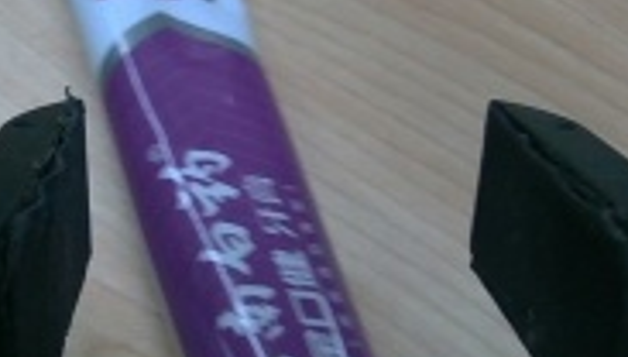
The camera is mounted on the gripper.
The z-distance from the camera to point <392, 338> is 15.1 cm.
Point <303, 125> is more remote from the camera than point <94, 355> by 2.3 cm.
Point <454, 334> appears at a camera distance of 15.3 cm.
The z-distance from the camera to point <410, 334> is 15.2 cm.
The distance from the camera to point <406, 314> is 15.3 cm.
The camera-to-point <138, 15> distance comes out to 14.5 cm.
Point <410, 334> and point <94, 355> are 6.1 cm apart.
